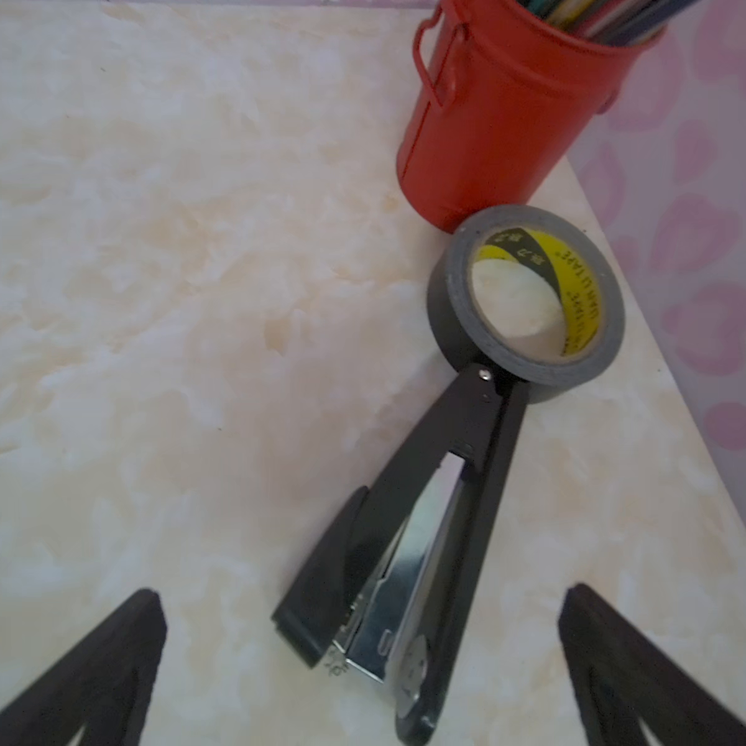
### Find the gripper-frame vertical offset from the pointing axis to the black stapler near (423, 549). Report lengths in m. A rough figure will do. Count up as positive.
-0.06

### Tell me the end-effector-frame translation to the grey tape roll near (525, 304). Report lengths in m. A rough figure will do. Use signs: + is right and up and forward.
(0.10, 0.01, 0.19)

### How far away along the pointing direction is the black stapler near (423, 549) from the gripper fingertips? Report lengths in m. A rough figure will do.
0.07

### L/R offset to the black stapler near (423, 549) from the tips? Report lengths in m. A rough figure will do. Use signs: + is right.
0.03

